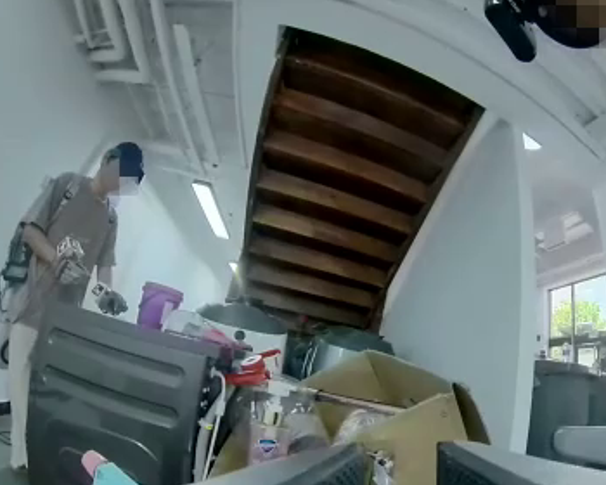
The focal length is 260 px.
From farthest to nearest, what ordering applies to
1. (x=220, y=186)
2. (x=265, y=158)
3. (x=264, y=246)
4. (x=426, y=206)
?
(x=220, y=186) → (x=264, y=246) → (x=265, y=158) → (x=426, y=206)

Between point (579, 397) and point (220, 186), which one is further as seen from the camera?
point (220, 186)

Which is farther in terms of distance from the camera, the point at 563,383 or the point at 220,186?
the point at 220,186

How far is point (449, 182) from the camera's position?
1798mm

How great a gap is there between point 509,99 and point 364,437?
1.692m

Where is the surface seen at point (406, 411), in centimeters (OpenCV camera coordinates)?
(18.0, 31.7, 39.6)

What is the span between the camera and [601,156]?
0.992 meters

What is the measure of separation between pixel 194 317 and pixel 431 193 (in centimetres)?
162.2

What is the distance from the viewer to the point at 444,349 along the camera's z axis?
117.4 centimetres

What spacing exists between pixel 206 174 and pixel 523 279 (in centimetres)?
273.8

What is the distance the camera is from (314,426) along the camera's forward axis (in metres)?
0.616

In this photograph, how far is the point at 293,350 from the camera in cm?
209.5

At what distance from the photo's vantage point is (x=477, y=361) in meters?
0.876

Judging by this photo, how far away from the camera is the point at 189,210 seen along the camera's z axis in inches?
137.49

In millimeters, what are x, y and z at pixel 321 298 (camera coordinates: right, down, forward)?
(154, 509, 2402)

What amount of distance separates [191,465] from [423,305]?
1607mm

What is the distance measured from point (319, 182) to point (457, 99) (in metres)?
1.072

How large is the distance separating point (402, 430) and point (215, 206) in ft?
9.774

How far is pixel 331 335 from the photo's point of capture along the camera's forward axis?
4.911ft

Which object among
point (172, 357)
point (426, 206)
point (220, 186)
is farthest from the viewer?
point (220, 186)

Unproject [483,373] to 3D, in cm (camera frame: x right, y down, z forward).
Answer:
(73.2, 52.2, 80.3)

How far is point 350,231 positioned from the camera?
6.787 feet
